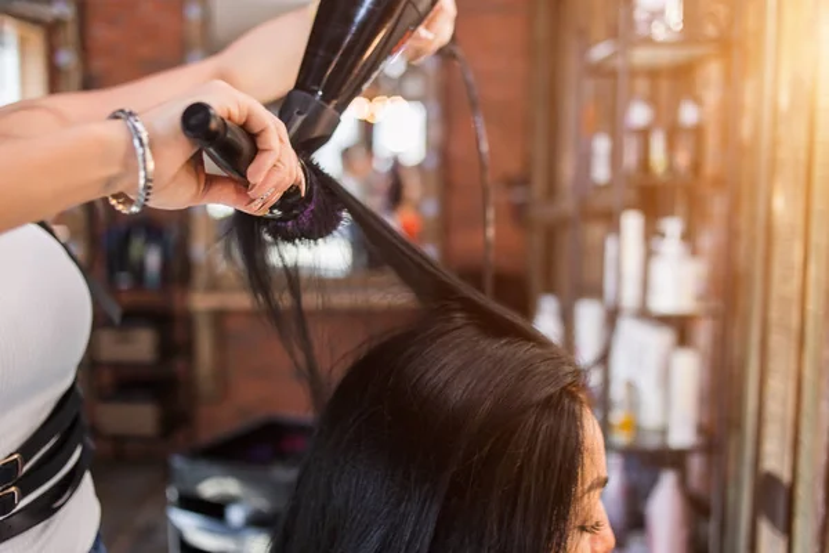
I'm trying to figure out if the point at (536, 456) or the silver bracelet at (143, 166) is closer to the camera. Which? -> Pretty sure it's the silver bracelet at (143, 166).
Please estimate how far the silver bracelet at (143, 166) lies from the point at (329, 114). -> I'd say 16.9 cm.
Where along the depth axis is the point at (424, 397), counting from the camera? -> That's 97.3 cm.
